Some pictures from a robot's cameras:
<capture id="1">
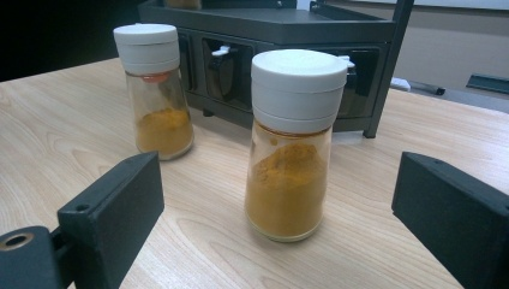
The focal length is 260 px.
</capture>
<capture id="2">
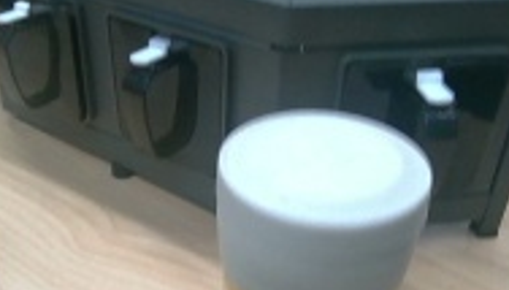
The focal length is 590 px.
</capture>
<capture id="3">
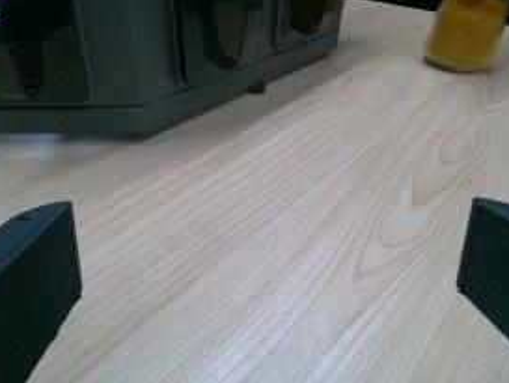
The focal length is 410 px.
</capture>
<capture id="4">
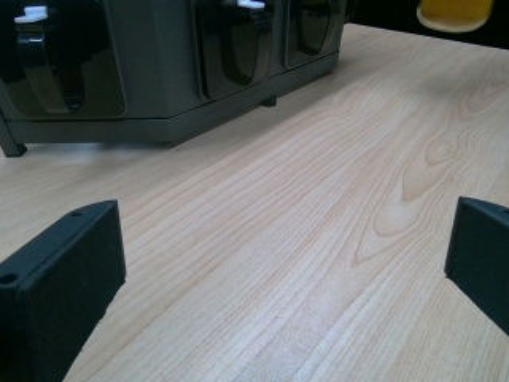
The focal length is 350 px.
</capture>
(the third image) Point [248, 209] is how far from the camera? 23.6 cm.
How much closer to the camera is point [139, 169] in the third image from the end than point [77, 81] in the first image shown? 13.7 cm.
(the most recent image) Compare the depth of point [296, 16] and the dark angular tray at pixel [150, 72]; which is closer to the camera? The dark angular tray at pixel [150, 72].
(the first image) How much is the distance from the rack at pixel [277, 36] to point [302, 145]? 17.1 cm.
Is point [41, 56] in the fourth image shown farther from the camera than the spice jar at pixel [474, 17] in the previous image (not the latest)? Nope.
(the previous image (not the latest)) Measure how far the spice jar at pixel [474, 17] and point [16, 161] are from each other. 40.9 cm.
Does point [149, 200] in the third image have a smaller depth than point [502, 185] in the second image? Yep.
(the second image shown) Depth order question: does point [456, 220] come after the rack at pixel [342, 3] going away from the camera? Yep.
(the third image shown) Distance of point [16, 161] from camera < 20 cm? Nope.
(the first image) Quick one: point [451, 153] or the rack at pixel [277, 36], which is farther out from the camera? Point [451, 153].
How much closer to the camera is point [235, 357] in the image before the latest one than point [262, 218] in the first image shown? 6.3 cm.
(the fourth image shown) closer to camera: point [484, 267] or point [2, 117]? Point [484, 267].
